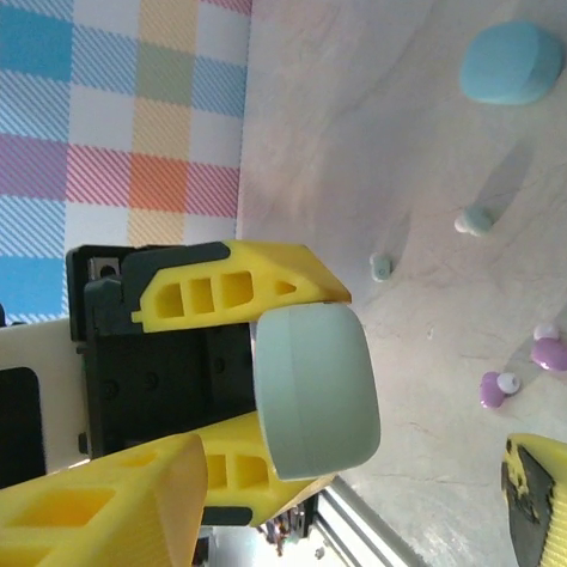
- Is the blue case located at 511,62's pixel x-coordinate greater than half the image width?
= yes
- To centre the blue case located at 511,62 in a zoomed-in view, which direction should the image itself be dragged, right or left?
= left
